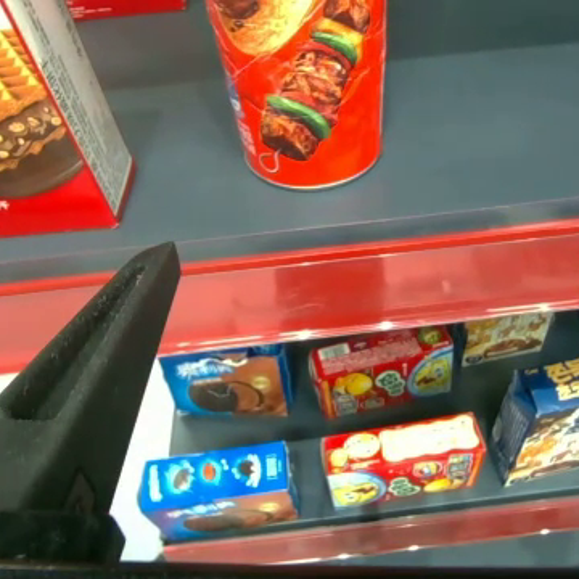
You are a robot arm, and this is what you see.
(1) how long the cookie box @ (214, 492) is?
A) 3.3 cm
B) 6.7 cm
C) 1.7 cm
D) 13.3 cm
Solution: D
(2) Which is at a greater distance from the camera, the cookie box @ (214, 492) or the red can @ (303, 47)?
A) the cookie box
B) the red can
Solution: A
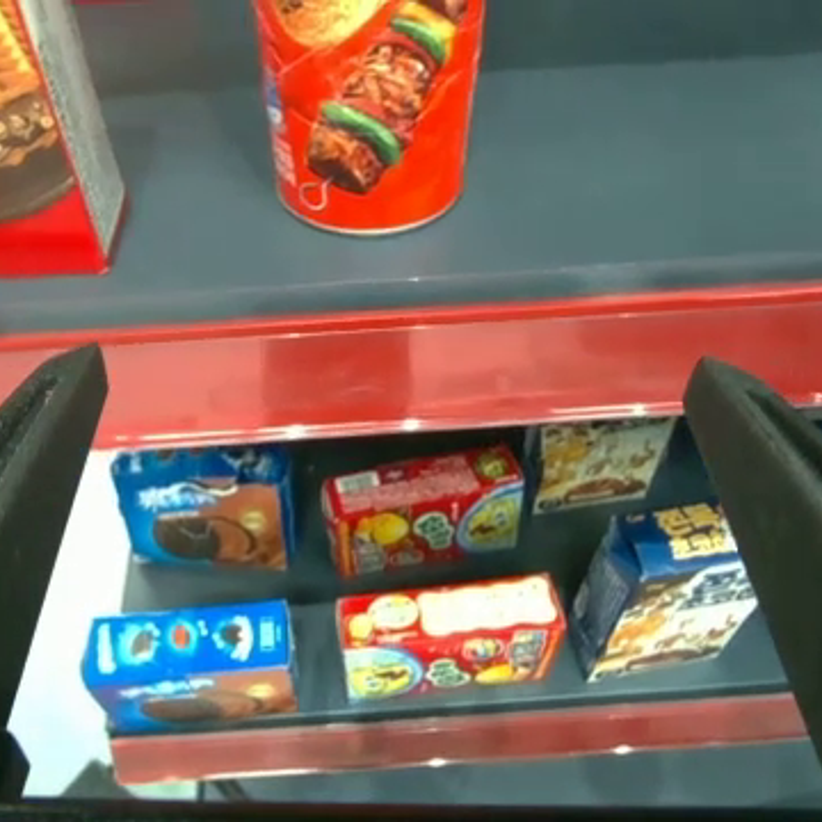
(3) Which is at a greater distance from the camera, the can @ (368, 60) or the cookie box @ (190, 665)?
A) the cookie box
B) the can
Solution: A
